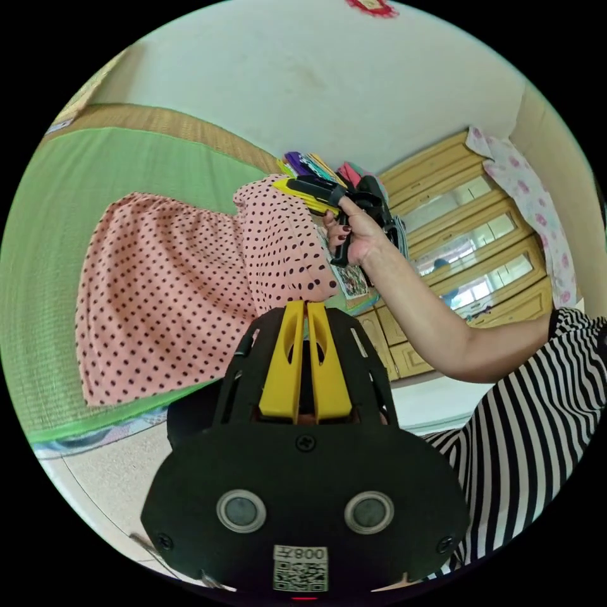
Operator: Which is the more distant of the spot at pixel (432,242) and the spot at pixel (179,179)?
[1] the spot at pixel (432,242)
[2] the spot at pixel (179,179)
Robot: [1]
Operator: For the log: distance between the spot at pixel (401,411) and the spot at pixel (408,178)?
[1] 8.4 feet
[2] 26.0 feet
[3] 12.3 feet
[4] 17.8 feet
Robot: [1]
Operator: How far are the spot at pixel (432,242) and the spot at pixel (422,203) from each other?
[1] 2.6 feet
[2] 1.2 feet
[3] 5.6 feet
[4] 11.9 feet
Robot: [2]
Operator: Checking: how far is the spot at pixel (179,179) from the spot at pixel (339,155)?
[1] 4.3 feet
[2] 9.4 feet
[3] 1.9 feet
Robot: [1]
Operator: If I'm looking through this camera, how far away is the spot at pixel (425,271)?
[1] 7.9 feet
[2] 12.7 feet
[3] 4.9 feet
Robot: [3]
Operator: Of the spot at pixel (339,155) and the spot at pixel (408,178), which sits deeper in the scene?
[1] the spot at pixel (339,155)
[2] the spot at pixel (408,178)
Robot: [2]
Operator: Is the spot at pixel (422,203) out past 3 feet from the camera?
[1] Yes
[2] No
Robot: [1]
